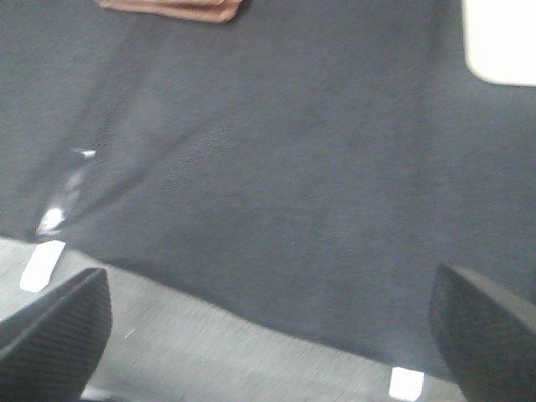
- claw tip to the tag at 43,260 distance: 33.2 cm
